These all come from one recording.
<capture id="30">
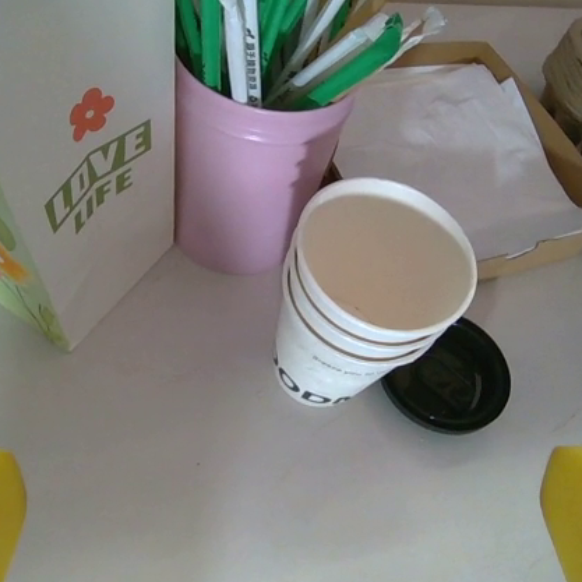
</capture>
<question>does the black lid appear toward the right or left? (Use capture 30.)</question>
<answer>right</answer>
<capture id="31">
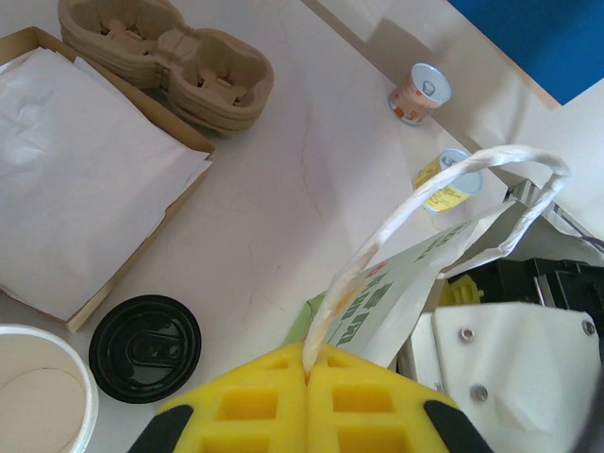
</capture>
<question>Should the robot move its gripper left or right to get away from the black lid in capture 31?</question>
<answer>right</answer>
